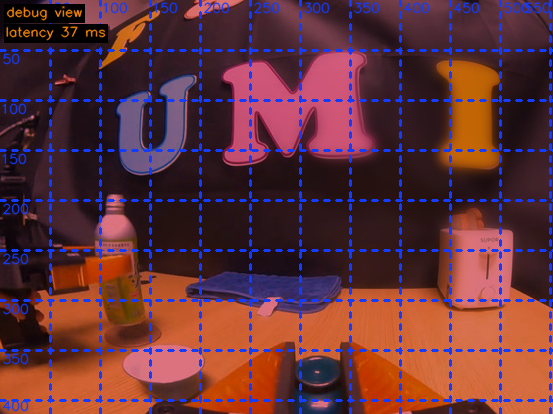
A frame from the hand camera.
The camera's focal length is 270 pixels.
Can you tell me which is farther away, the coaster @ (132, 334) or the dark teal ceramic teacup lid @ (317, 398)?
the coaster
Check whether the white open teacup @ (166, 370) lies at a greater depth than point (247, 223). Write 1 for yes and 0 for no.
0
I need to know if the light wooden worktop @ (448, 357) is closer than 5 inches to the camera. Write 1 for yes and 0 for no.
0
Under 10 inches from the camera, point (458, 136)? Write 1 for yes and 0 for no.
0
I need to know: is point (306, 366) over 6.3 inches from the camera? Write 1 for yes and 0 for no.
0
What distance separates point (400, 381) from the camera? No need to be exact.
3 inches
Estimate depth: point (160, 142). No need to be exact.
29 inches
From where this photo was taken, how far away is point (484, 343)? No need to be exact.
9 inches
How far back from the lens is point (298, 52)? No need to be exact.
23 inches
